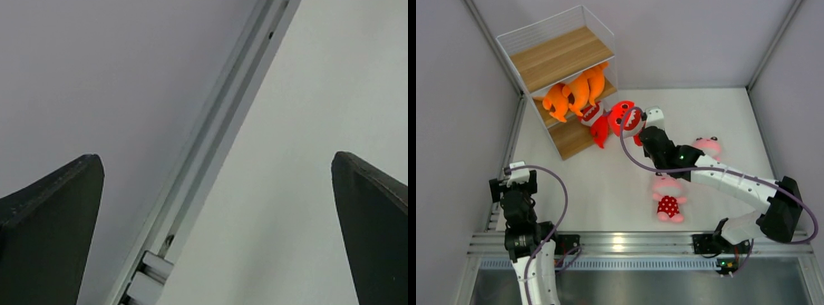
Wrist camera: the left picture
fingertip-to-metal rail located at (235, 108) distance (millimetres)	287
